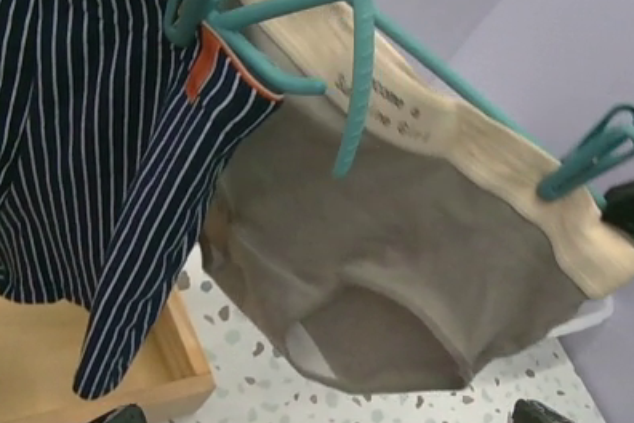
Operator: To place a cup beside the grey-beige underwear at (402, 269) on the side away from the teal clip at (593, 156), should it go right or left of the grey-beige underwear at (402, 269) in the image?
Robot: left
Operator: Pushing the teal clip at (593, 156) over toward the grey-beige underwear at (402, 269): left or right, camera view?
Robot: left
Operator: Reading the picture as a north-up map, is the teal clip at (593, 156) further north than the grey-beige underwear at (402, 269)?
Robot: yes
Operator: Suppose the lens faces south horizontally: is the navy underwear at (4, 108) more to the west or east of the image centre?
Robot: east
Operator: Suppose the image is mirrored across its vertical midline. Is the navy underwear at (4, 108) then left or right of centre?
Robot: right
